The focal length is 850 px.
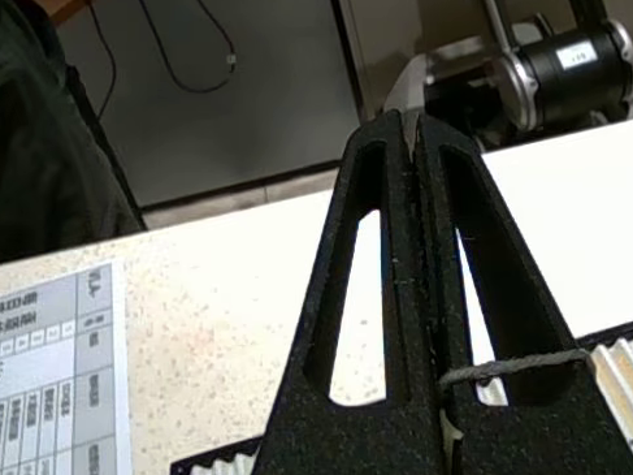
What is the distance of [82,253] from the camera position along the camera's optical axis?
1.653 ft

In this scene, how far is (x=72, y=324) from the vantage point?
460mm

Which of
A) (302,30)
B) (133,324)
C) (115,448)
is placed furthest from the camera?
(302,30)

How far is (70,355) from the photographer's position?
1.454 feet

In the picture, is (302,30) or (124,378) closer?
(124,378)

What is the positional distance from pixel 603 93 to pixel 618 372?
1073mm

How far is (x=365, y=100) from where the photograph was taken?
1.837 meters

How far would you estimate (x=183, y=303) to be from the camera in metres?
0.453

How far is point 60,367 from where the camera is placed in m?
0.439

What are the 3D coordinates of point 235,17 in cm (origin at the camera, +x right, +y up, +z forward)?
(-15.9, 44.4, 169.1)

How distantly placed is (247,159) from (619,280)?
1.557 metres

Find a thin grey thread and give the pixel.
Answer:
[517,363]

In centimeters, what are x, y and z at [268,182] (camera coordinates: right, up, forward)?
(-10.7, 12.8, 195.4)

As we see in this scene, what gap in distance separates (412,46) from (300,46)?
0.772 ft

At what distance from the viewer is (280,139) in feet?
6.184

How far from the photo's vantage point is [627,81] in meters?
1.179

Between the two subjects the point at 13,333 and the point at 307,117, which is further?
the point at 307,117

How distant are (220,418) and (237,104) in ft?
4.859
